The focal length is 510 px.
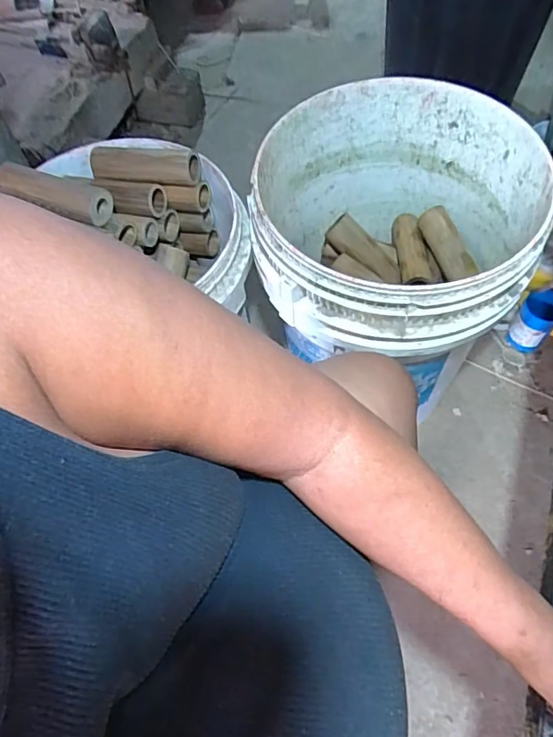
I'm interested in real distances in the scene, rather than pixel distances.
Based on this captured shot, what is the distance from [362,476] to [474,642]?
765mm

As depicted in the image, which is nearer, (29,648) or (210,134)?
(29,648)

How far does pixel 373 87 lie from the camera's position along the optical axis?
0.81 m

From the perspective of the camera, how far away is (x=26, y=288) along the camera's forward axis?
0.21m

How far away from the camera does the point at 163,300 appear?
26.5 centimetres

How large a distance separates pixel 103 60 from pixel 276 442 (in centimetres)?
136.2

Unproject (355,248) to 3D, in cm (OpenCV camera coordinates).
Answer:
(14.6, -22.1, 94.8)

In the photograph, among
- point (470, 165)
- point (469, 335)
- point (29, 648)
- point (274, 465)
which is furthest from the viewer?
point (470, 165)

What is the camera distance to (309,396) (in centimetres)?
33.3

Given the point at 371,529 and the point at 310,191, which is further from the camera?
the point at 310,191

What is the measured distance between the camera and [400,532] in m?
0.35

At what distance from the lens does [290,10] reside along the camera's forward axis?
189.2cm

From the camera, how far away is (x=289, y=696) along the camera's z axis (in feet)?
0.95

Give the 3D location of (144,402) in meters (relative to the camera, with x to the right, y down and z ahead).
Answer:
(-0.064, 0.017, 0.249)

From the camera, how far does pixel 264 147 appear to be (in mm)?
759

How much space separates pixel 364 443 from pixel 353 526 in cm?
6.3

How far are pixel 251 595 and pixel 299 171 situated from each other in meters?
0.74

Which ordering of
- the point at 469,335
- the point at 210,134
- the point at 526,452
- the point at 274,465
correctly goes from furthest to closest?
1. the point at 210,134
2. the point at 526,452
3. the point at 469,335
4. the point at 274,465

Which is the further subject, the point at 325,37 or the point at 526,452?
the point at 325,37

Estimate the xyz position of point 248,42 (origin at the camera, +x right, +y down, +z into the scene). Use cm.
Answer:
(-10.2, -118.7, 188.8)

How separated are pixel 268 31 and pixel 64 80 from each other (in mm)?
859

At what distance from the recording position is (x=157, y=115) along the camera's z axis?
1.64 m

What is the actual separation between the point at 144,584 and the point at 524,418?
3.541 feet
